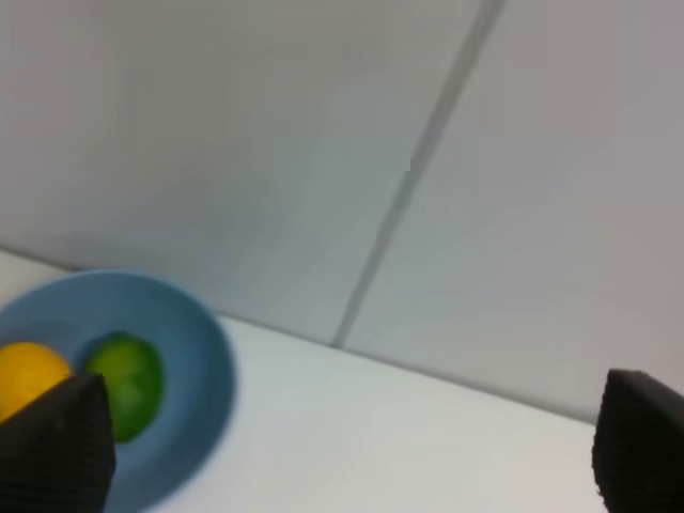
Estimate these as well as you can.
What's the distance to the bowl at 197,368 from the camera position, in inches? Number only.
20.0
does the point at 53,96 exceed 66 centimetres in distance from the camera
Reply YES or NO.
NO
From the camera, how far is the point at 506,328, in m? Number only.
0.515
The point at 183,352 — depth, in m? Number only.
0.513
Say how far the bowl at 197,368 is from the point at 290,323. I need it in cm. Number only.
10.3
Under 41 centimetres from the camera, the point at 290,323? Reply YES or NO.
NO
